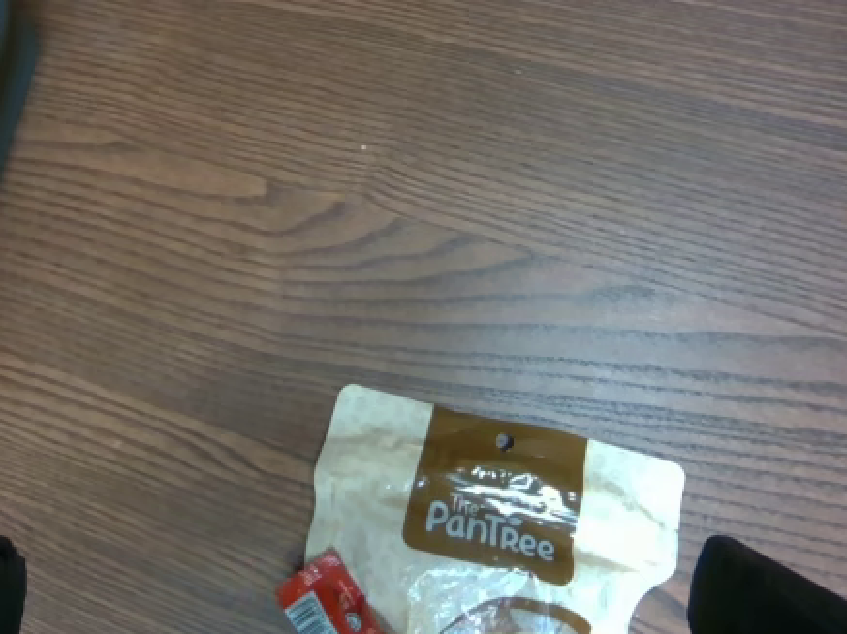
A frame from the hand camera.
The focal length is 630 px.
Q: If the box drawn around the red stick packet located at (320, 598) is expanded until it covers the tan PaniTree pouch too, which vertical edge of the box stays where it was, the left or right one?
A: left
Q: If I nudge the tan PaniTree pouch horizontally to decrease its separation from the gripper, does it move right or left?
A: left
